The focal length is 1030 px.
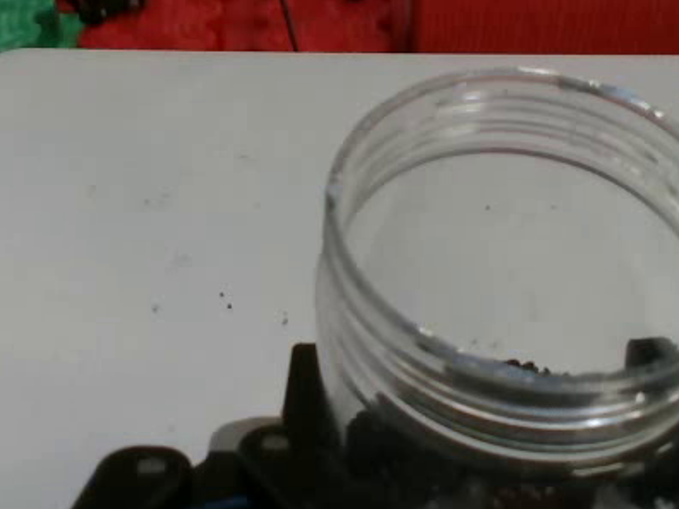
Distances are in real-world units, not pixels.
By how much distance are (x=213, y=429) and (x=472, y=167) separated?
0.335 m

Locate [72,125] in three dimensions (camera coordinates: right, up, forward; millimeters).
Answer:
(-178, 86, 685)

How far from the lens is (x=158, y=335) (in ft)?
1.769

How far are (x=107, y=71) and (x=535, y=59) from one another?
12.28 inches

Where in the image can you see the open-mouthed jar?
(532, 266)

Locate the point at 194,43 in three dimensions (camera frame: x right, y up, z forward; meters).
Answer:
(-0.125, 0.183, 0.885)

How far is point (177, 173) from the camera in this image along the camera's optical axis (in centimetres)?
64.7

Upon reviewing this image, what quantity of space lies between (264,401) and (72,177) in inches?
8.78

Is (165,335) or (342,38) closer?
(165,335)

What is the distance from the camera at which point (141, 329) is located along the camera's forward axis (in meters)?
0.542

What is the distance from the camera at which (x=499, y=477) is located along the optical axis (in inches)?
5.52

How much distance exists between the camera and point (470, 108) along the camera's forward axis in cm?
17.9

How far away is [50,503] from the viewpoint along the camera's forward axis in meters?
0.461

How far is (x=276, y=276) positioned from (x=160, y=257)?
69 millimetres

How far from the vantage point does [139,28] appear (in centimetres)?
89.3

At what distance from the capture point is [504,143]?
182 millimetres

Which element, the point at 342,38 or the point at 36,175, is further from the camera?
the point at 342,38
